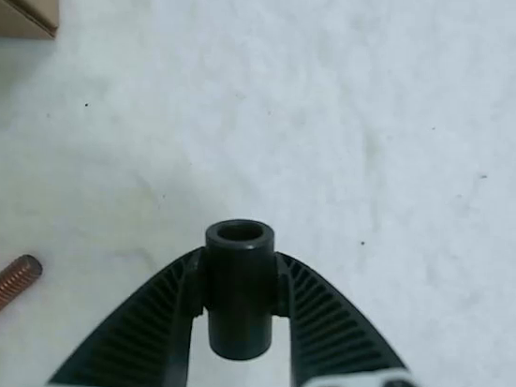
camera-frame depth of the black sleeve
Around 11.6 centimetres.
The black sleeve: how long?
Around 4.1 centimetres.
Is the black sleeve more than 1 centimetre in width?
Yes.
